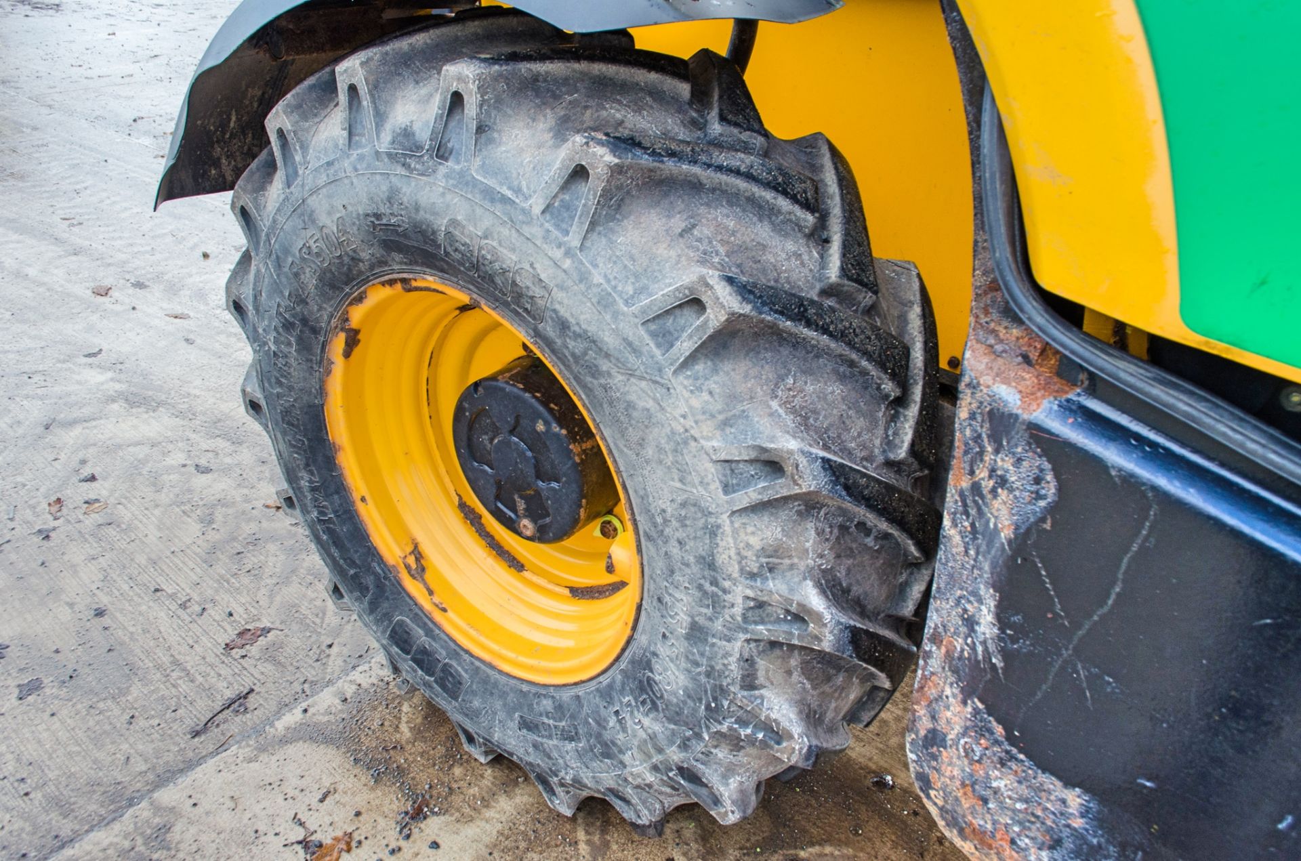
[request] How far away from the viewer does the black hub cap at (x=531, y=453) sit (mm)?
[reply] Maybe 1712 millimeters.
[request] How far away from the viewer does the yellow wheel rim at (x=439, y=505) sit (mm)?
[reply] Maybe 2027 millimeters.
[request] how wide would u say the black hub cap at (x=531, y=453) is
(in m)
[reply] I'd put it at 0.258 meters.
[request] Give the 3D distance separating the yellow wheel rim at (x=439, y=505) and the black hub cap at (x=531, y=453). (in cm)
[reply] Close to 38.0 centimeters.
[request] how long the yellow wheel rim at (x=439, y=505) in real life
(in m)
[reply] close to 0.721 meters
